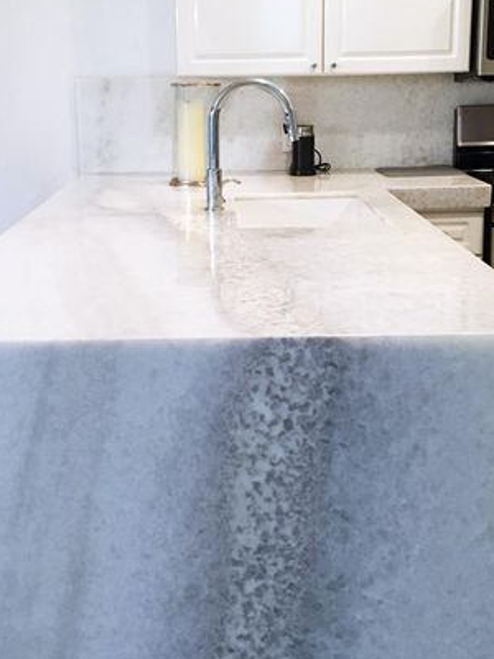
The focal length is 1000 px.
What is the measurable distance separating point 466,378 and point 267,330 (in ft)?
1.02

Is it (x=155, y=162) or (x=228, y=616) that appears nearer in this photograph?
(x=228, y=616)

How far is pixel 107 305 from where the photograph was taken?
1713mm

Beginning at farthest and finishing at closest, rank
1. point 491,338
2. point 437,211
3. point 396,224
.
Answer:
point 437,211 → point 396,224 → point 491,338

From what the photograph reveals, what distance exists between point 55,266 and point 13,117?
6.76 feet

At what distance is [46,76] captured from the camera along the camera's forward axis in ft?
12.8

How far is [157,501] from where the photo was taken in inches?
62.3

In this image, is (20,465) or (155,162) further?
(155,162)

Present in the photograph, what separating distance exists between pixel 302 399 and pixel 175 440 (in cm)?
21

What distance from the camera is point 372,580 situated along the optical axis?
1.61 m

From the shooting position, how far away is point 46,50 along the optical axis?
387 centimetres

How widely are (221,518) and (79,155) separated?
267 cm

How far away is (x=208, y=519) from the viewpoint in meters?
1.59

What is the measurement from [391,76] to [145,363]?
2.77 m

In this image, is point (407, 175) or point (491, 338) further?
point (407, 175)

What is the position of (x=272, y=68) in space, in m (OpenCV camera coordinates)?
(0.09, -0.95, 3.63)

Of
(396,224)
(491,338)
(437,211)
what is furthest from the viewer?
(437,211)

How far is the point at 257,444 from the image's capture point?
156cm

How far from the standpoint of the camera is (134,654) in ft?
5.39

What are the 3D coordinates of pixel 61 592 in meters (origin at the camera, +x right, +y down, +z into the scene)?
(-0.30, 0.42, 1.61)

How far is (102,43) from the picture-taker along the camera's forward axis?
388cm

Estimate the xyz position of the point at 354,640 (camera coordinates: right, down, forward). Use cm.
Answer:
(17, 50, 164)

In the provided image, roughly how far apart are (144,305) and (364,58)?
7.30 ft
